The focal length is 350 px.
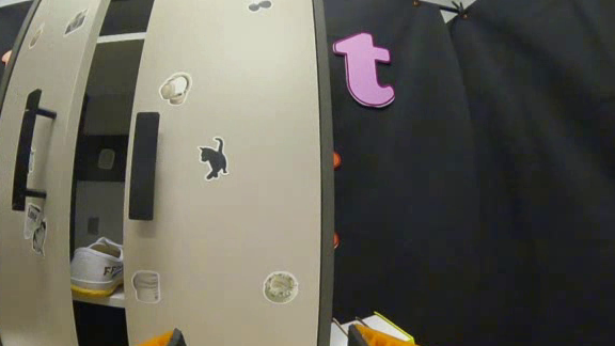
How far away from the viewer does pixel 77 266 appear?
0.39 m

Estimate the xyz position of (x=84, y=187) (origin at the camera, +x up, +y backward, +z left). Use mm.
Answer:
(-35, -585, 449)

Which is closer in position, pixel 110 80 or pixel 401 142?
pixel 110 80

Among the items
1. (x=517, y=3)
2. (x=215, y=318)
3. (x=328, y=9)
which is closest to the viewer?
(x=215, y=318)

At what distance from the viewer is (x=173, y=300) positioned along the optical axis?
0.38 metres

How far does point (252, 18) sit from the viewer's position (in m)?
0.47

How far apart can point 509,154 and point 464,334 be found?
0.60 m

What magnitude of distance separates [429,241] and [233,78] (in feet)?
2.42

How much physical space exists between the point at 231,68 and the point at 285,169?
177 mm

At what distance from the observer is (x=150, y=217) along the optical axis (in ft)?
1.21

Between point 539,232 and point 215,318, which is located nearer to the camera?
point 215,318

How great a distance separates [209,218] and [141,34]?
0.35 meters

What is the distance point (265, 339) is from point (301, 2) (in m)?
0.56

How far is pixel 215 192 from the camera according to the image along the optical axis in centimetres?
41.2

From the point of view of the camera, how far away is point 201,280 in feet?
1.28

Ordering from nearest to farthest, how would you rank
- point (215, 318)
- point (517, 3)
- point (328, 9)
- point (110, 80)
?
1. point (215, 318)
2. point (110, 80)
3. point (517, 3)
4. point (328, 9)

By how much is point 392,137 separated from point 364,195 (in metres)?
0.21

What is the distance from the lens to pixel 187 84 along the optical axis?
1.413ft

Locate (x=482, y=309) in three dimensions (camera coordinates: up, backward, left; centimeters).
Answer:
(-44.9, -84.1, -53.2)

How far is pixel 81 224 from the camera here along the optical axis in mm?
562

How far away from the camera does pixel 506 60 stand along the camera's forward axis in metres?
0.86

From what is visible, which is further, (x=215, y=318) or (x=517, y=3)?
(x=517, y=3)

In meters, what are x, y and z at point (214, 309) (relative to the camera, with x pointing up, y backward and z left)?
(-0.196, -0.387, 0.113)
